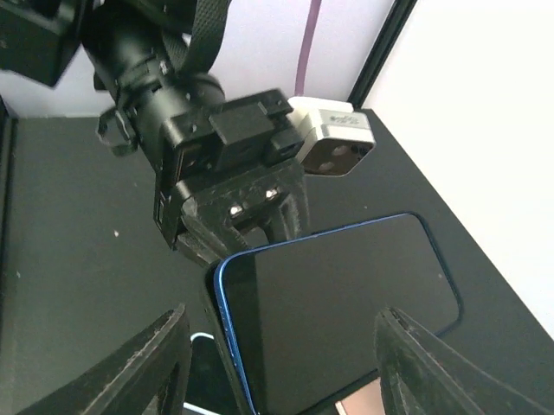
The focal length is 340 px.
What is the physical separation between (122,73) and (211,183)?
0.08 meters

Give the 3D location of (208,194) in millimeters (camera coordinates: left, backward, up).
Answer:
(29, -152, 6)

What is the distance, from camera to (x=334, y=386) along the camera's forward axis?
0.14 m

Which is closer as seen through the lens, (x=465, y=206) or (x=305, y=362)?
(x=305, y=362)

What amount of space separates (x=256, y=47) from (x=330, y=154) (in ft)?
1.66

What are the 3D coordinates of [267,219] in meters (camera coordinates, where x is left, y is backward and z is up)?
(0.003, -0.191, -0.006)

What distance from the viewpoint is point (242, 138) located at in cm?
14.4

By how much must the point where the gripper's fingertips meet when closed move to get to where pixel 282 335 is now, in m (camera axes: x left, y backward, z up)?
(-0.001, -0.046, -0.020)

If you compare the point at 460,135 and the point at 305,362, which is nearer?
the point at 305,362

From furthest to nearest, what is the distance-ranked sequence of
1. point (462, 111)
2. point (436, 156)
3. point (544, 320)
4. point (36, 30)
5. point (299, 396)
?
point (436, 156), point (462, 111), point (544, 320), point (36, 30), point (299, 396)

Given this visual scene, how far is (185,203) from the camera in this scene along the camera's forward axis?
0.493 ft

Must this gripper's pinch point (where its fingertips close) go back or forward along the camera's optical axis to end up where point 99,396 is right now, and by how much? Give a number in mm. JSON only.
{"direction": "back", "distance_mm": 42}

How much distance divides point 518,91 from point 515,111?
1.18 inches

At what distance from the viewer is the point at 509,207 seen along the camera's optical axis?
55.5 centimetres

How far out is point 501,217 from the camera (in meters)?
0.57

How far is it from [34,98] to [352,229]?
0.61 m

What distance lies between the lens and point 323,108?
0.20m

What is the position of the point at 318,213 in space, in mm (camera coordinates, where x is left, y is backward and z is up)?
(-75, -562, -9)

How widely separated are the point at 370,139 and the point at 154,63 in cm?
12.9

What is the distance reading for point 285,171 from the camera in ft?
0.56

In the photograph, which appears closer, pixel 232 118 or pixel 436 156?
pixel 232 118

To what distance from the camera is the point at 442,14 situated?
62.2 cm

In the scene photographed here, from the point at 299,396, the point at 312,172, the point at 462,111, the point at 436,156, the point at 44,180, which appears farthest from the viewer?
the point at 436,156

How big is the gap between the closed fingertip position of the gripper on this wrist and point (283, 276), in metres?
0.06

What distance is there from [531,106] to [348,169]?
1.515ft

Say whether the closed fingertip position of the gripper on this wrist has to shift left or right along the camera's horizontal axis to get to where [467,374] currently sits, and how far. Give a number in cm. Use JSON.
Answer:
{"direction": "right", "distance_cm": 3.1}

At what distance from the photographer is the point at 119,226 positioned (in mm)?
460
